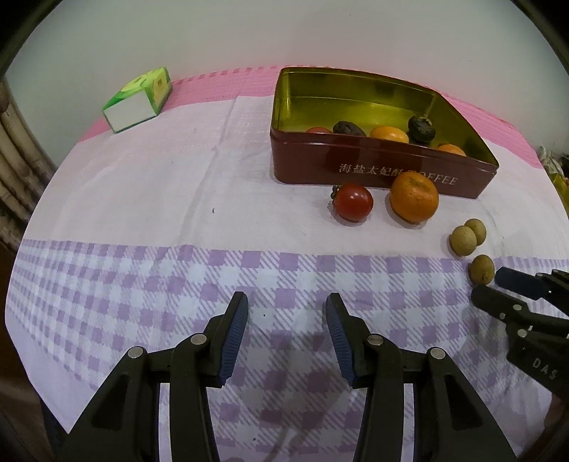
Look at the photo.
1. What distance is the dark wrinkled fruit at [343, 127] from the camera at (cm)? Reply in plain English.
It's about 16.8 cm away.
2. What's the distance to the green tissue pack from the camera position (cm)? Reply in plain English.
It's 23.8 cm away.
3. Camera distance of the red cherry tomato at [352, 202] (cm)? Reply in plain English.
The camera is 14.5 cm from the red cherry tomato at [352, 202].
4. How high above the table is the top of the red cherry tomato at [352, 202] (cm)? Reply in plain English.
Its top is 2.3 cm up.
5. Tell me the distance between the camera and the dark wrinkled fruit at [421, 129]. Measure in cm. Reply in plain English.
Close to 19.9 cm.
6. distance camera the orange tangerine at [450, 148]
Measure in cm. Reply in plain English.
Estimated at 15.6 cm.
